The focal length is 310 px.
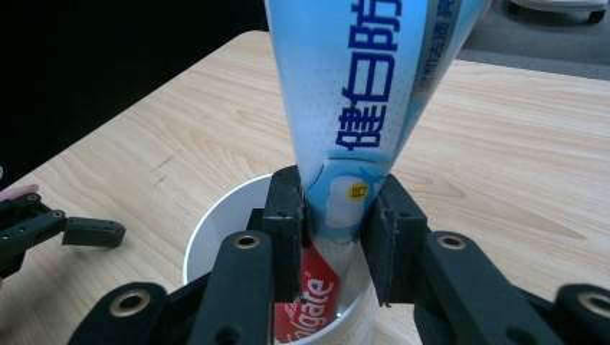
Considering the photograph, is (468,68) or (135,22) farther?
(135,22)

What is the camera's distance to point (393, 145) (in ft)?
0.23

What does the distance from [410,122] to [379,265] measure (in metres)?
0.04

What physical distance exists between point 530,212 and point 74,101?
2.976 feet

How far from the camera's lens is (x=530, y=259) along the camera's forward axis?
0.627 ft

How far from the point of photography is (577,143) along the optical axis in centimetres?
24.4

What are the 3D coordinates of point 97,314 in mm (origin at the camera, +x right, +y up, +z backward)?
(-36, -25, -54)

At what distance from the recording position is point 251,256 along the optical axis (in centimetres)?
6.6

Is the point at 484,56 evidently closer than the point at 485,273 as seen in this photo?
No

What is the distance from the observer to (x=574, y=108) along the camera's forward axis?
270 mm

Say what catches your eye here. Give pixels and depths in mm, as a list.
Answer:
- toothpaste tube (367, 92): 61 mm

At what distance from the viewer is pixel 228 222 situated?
0.15m

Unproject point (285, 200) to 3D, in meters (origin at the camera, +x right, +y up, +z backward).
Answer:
(-0.005, -0.007, -0.084)

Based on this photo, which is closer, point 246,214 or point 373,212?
point 373,212

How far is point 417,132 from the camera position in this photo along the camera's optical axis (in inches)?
11.18

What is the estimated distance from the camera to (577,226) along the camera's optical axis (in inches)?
7.87

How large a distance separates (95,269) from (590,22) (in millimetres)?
1997

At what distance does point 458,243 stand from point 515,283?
0.501ft
